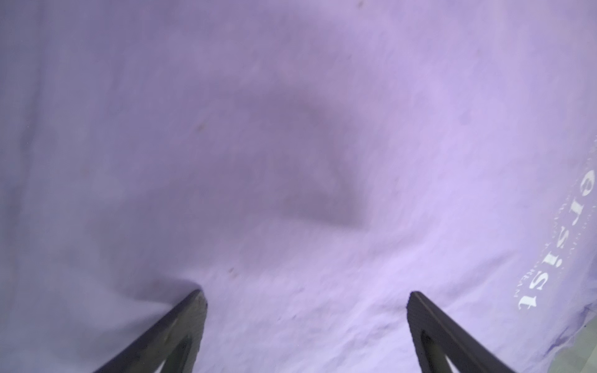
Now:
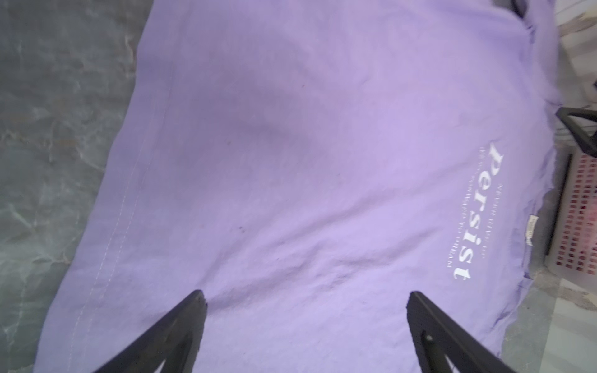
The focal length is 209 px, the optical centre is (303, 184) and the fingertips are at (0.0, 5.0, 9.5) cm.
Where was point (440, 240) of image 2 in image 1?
[513, 265]
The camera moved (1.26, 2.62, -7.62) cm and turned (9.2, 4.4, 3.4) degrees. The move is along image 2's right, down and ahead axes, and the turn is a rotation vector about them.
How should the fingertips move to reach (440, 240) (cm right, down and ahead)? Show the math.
Match in image 1: (513, 265)
Lens distortion: small
Without the rotation = (513, 265) rotated by (-9.2, -4.4, -3.4) degrees = (501, 286)
Parallax in x = 501 − 440 = 61 px
Pixels from centre = 501 − 303 = 198 px
Depth = (focal length × move right − pixels from centre × move ahead) ÷ parallax = (209 × 1.26 − 198 × (-7.62)) ÷ 61 = (263.34 − (-1508.76)) ÷ 61 = 1772.1 ÷ 61 = 29.1 cm
Right of the camera ≈ 19.1 cm
Down from the camera ≈ 7.3 cm
From the fingertips = (right, down, depth) − fingertips = (19.1, 7.3, 29.1) − (0.0, 5.0, 9.5) = (19.1, 2.3, 19.6) cm
Is that point where the fingertips would close? no
